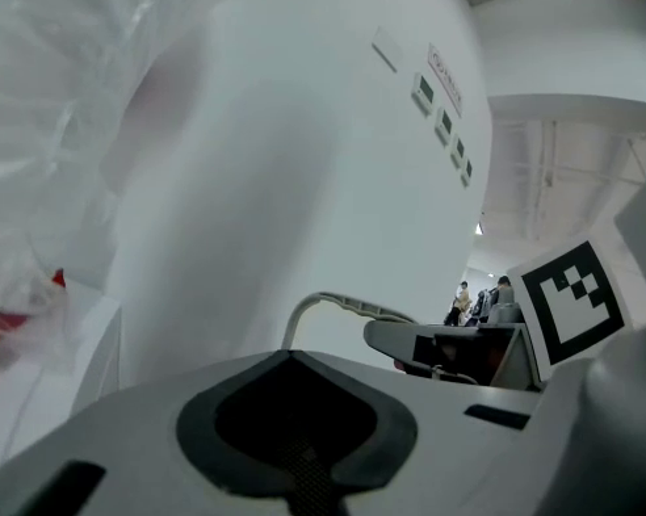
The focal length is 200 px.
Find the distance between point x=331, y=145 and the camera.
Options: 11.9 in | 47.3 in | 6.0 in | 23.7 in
11.9 in

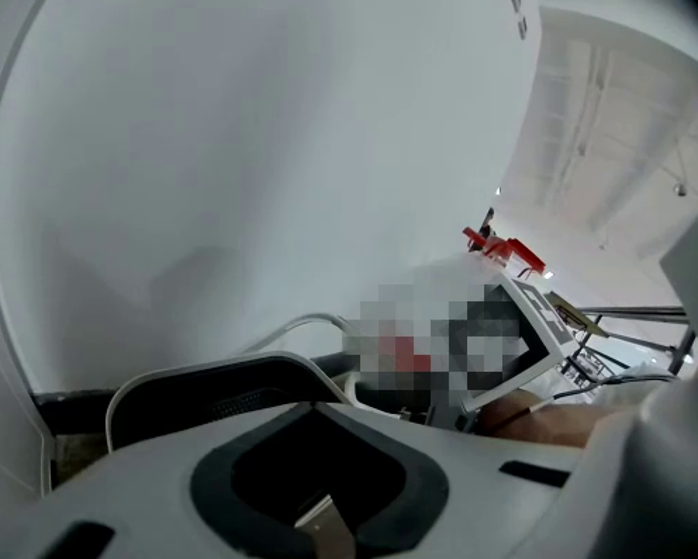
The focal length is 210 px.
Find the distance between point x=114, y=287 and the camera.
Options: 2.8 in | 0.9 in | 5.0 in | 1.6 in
5.0 in

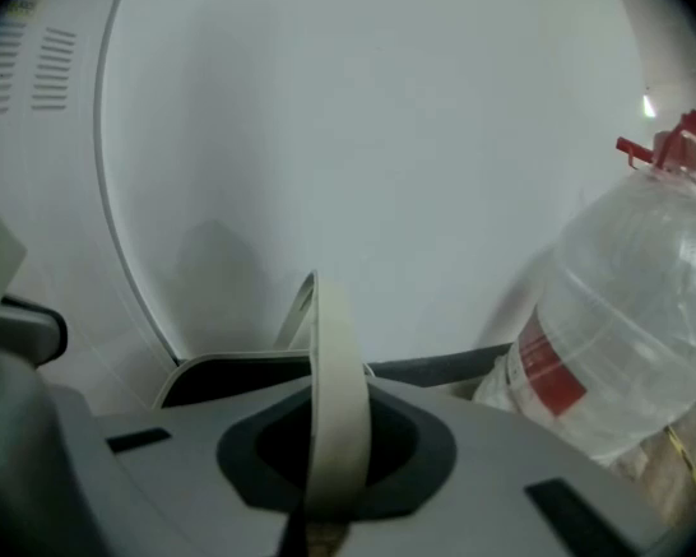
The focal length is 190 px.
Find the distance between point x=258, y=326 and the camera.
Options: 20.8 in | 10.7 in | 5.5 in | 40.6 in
10.7 in

